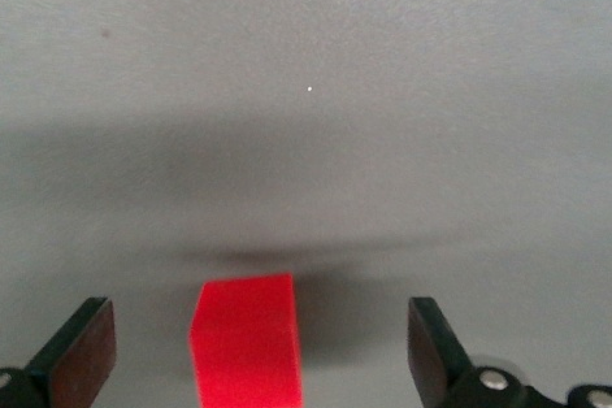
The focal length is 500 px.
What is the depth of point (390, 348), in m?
0.210
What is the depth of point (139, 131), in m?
0.191
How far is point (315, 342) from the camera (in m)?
0.209
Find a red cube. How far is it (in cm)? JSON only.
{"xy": [244, 346], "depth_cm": 16.3}
